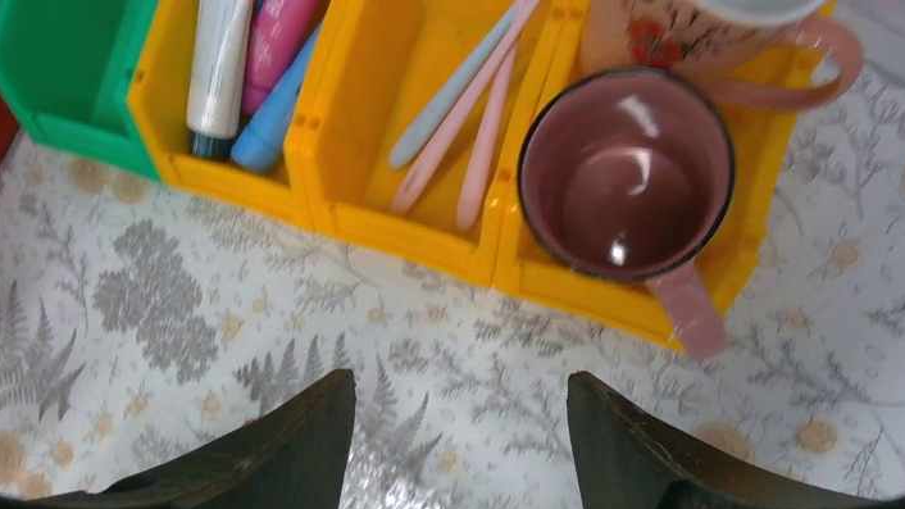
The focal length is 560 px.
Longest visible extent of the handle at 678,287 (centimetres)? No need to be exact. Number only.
4
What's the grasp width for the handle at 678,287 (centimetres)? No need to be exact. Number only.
2
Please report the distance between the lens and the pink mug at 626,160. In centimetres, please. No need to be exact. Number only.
25
